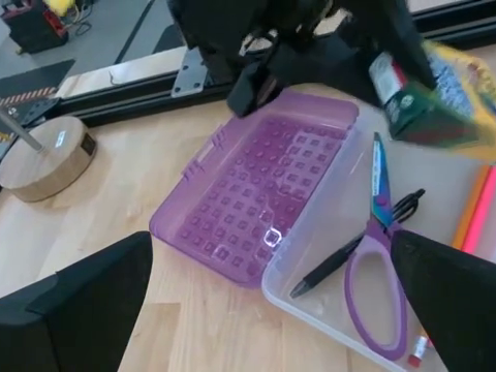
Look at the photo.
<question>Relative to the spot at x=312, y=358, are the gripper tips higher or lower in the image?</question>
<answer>higher</answer>
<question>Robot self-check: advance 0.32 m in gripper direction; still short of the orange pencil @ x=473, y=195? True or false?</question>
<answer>false</answer>
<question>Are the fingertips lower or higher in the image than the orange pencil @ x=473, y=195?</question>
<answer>lower</answer>
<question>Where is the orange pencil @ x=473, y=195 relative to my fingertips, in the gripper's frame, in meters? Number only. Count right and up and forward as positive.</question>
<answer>0.174, -0.041, 0.153</answer>
